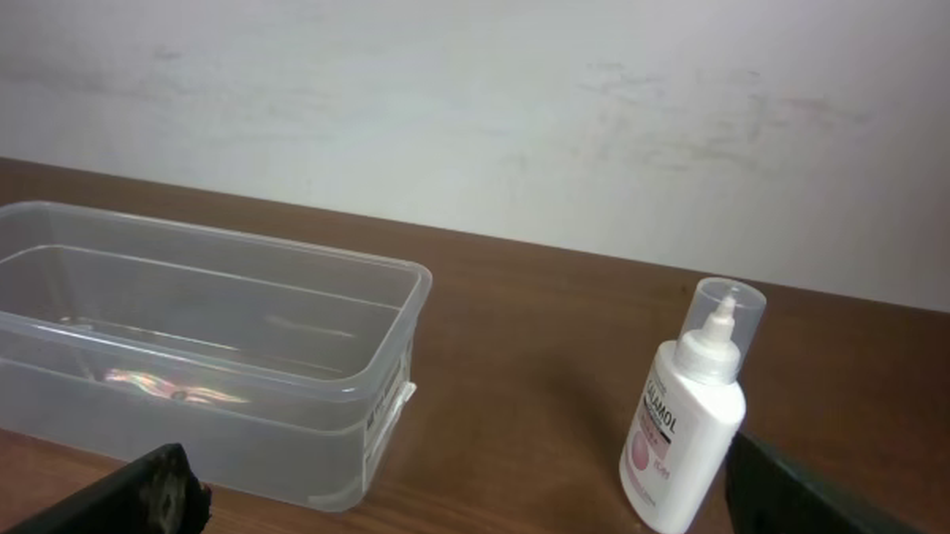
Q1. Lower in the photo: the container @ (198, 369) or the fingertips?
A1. the fingertips

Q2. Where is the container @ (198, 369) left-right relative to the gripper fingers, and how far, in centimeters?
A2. left: 11.7 centimetres

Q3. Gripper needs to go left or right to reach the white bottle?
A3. right

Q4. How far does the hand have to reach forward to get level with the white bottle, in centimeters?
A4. 12.3 centimetres

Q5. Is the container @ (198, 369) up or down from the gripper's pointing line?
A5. down

